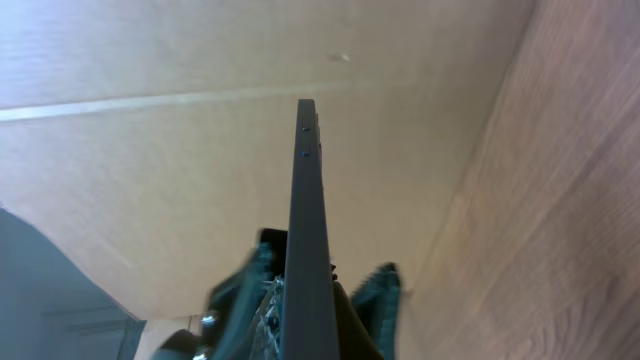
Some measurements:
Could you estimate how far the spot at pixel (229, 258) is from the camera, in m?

It's roughly 0.689 meters from the lens.

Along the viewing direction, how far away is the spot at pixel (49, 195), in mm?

498 millimeters, roughly.

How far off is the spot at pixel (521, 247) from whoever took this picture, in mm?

About 450 millimeters.

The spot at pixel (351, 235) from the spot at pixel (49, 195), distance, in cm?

It's about 52.9 centimeters.

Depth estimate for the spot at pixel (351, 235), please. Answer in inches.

Maybe 26.8 inches.

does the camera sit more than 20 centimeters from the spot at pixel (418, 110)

yes

